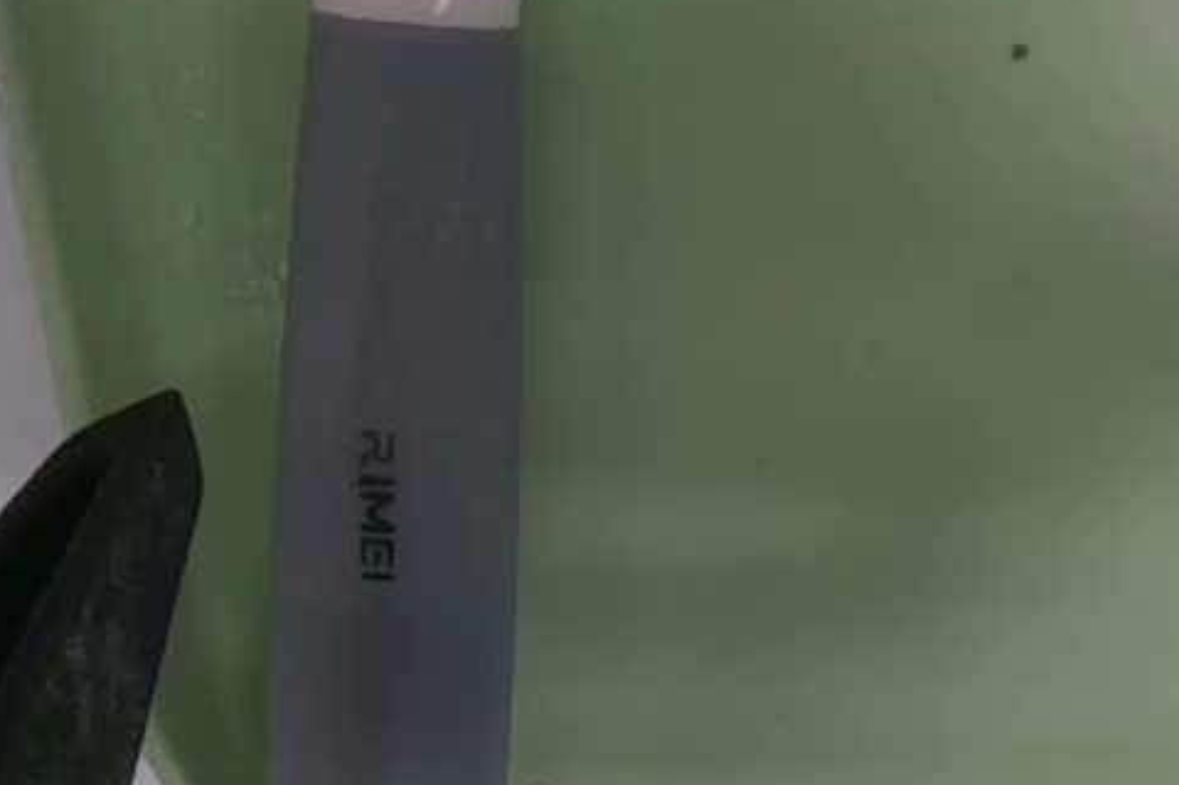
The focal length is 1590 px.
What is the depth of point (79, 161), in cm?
15.0
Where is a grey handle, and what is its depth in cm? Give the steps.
Position in the image: (390, 722)
Opposite edges: (279, 461), (518, 469)
Size in pixels = √((518 − 279)² + (469 − 461)²) = 239 px
Actual size ≈ 2.1 cm
Depth = focal length × actual size ÷ size in pixels = 1590 × 2.1 ÷ 239 = 14.0 cm
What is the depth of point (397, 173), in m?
0.13
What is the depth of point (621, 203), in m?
0.15
